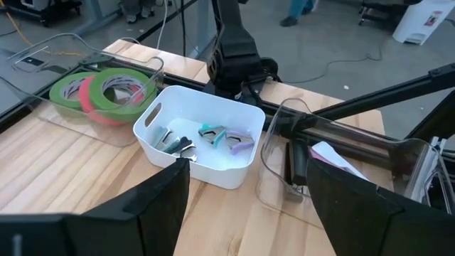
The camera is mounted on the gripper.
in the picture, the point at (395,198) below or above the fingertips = below
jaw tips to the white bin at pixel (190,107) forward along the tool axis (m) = 0.349
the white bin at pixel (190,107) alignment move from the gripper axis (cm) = left 8.9; down 5.8
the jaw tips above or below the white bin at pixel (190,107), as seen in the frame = below
